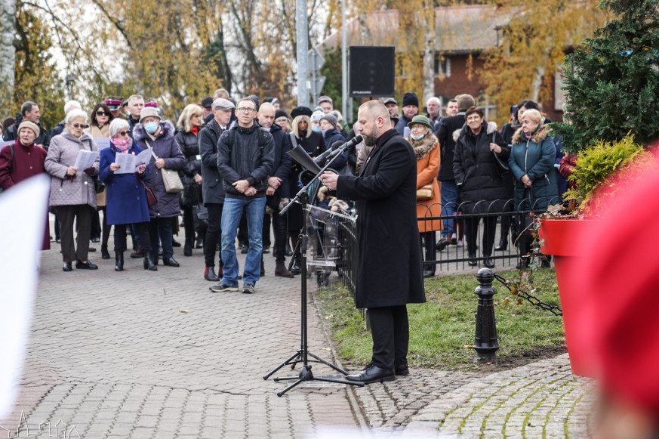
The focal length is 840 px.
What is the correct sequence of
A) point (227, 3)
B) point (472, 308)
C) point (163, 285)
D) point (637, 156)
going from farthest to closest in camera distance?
point (227, 3) > point (163, 285) > point (472, 308) > point (637, 156)

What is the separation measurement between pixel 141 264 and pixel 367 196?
7.31m

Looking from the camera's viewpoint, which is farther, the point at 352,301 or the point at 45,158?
the point at 45,158

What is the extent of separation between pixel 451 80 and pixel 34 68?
40.3 meters

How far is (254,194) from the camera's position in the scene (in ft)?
34.0

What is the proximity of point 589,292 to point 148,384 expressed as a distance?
19.5 feet

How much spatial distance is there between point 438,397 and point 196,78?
70.2ft

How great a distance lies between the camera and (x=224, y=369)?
707 cm

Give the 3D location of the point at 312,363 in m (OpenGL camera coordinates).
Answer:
(-0.15, -1.23, -7.29)

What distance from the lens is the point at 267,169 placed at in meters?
10.4

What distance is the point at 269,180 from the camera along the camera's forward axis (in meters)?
10.8

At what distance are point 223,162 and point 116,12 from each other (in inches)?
585

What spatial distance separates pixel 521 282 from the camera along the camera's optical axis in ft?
24.4

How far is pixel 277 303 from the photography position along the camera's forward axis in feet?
32.7

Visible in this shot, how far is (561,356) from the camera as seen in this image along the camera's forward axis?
7033 mm

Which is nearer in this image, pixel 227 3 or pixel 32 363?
pixel 32 363

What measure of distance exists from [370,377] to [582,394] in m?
1.59

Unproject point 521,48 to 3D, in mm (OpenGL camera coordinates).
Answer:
(8697, 7740, -38012)

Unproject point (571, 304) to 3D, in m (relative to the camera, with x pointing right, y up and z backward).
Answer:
(0.33, -0.12, -1.16)

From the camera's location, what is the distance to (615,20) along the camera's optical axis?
8.12m

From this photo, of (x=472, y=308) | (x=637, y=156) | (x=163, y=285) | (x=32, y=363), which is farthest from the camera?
(x=163, y=285)

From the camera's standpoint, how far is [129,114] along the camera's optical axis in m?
14.1

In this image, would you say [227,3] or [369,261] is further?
[227,3]
